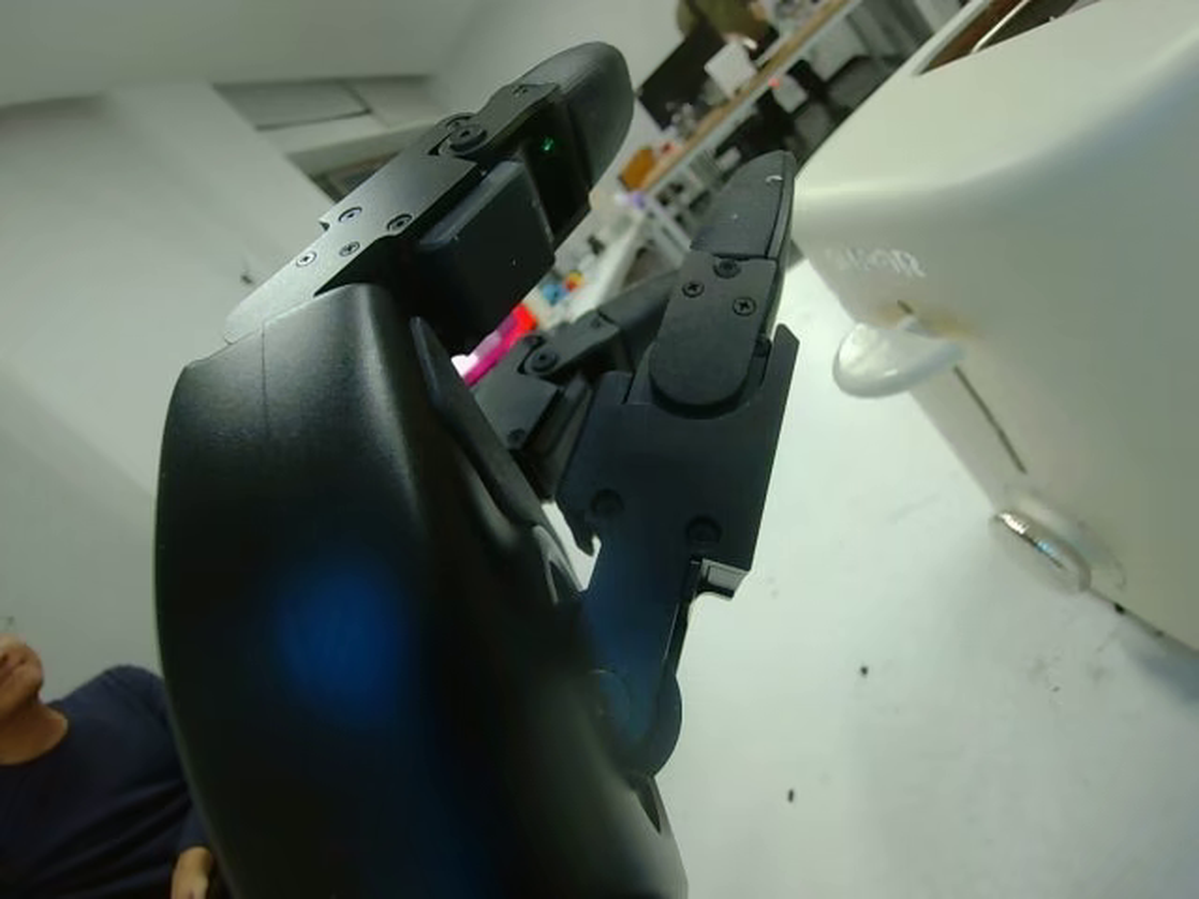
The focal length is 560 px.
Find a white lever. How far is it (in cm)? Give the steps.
Location: (881, 360)
Endpoints: (834, 365), (960, 347)
Size in pixels = √((960 − 834)² + (365 − 347)²) = 127 px
Actual size ≈ 3.2 cm
Depth = focal length × actual size / size in pixels = 560 × 3.2 / 127 = 14.1 cm
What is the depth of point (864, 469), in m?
0.325
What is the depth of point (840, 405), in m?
0.389
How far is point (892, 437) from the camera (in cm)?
32.5
